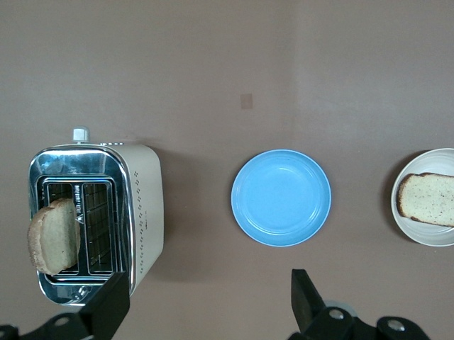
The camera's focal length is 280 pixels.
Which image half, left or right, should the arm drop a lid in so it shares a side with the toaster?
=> Left
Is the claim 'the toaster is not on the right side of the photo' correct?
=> Yes
